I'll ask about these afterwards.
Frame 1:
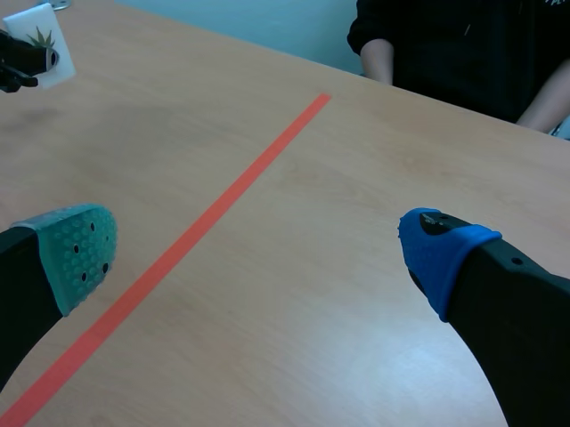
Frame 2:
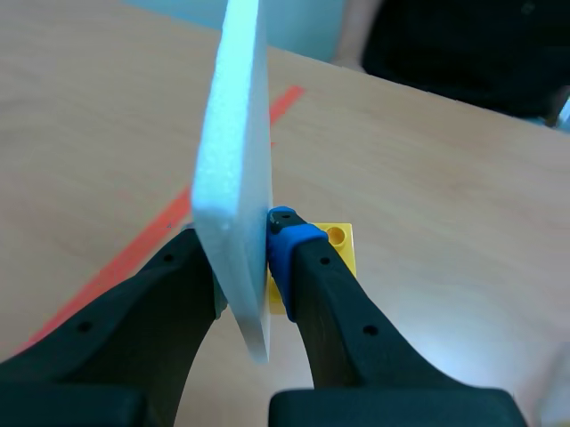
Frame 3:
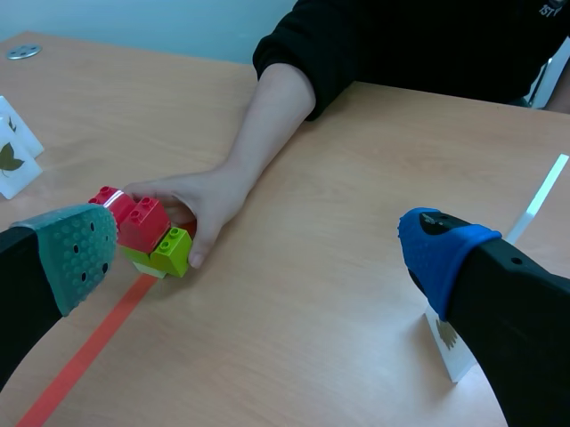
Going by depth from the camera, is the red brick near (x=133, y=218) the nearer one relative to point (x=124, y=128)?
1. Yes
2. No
1
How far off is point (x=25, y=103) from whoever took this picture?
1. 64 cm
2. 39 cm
1
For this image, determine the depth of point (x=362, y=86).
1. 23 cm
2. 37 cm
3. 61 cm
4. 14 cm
3
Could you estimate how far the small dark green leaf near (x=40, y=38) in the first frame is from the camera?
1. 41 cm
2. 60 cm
1
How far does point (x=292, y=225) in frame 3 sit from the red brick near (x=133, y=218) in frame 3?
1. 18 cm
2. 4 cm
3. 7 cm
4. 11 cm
1
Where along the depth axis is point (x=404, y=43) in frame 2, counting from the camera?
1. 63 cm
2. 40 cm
1
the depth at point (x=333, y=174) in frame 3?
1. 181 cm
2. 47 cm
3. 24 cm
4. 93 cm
2
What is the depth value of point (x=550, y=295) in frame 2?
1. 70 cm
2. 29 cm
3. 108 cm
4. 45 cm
2
